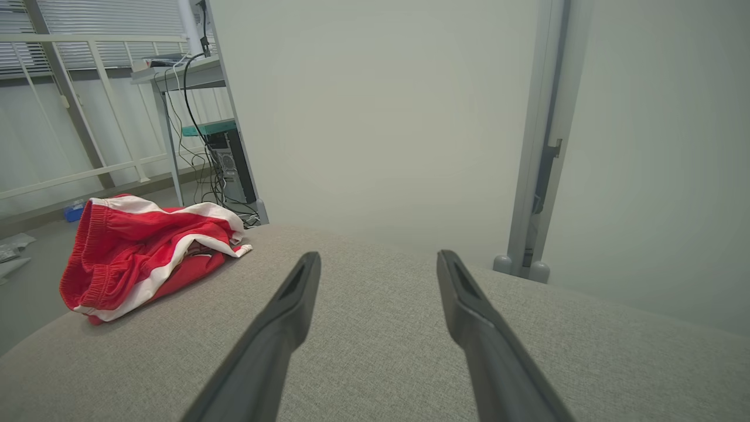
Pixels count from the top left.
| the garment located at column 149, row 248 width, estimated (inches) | 6 |
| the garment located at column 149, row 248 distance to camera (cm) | 40 |
